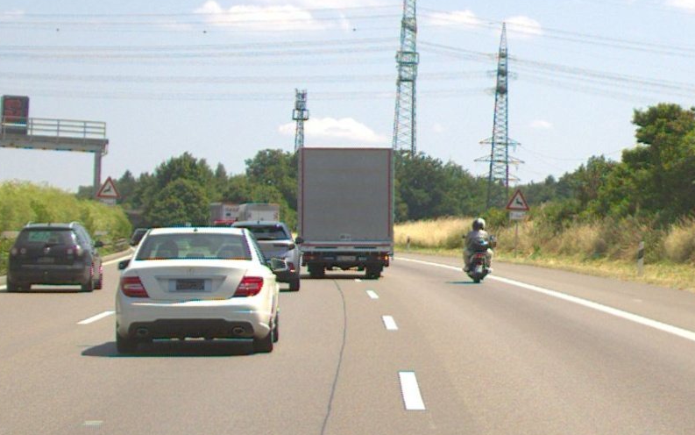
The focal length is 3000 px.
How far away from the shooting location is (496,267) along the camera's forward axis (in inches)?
3010

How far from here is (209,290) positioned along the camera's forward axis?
32.0 m

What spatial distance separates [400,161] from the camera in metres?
79.3

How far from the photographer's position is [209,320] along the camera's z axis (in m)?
31.8

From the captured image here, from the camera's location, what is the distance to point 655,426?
22373 millimetres

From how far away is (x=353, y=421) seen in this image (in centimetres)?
2269

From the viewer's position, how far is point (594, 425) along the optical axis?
22.4 metres

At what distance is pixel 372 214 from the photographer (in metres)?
79.3

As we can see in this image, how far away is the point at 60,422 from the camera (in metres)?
22.6
